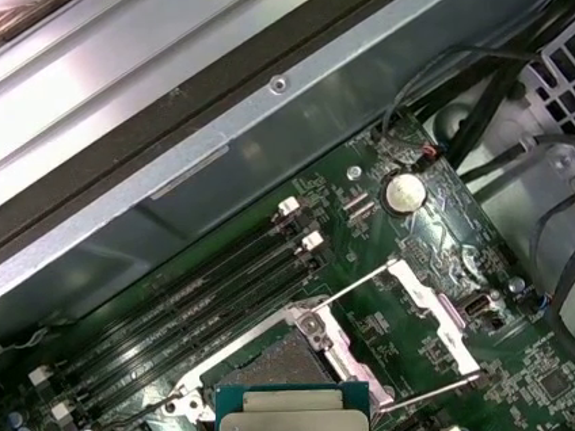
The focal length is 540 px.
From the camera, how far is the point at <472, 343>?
27.3 cm
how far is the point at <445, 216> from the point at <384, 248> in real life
3.6 cm
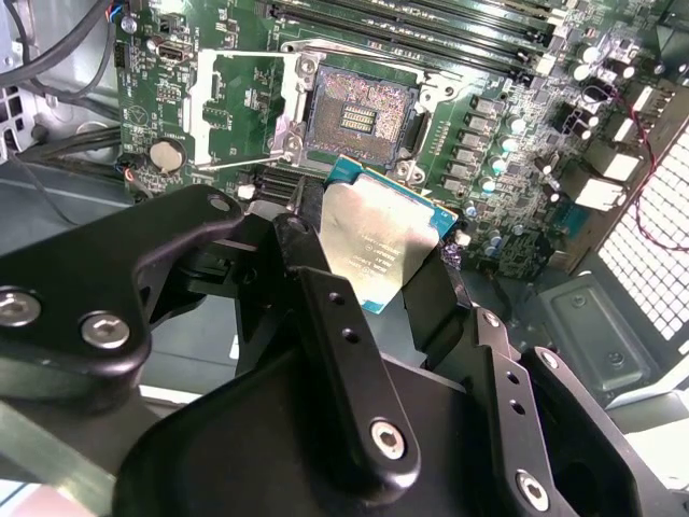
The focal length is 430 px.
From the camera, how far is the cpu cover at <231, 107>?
25.6 cm
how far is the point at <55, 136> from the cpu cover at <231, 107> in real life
13.1 cm
